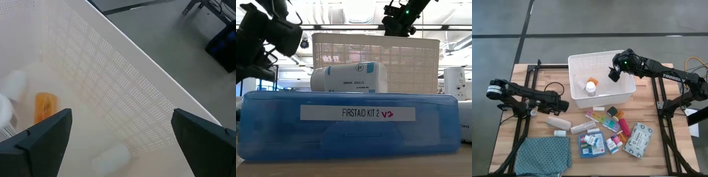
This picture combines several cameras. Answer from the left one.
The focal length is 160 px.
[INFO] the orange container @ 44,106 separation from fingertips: 255 millimeters.
